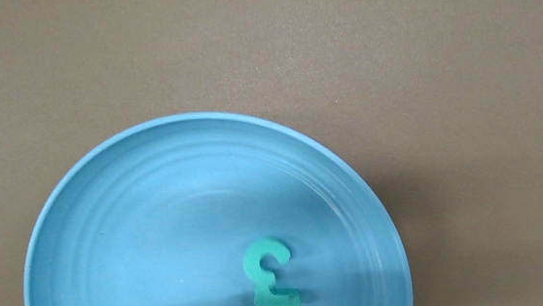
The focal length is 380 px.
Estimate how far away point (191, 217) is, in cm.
20.4
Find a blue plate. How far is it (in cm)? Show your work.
Location: (143, 235)
Endpoints: (25, 272), (408, 272)
Size in pixels = 408 - 25 = 383 px
Real size ≈ 19.2 cm
Depth = focal length × real size / size in pixels = 380 × 19.2 / 383 = 19.0 cm
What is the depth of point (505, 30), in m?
0.187
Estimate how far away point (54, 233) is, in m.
0.193
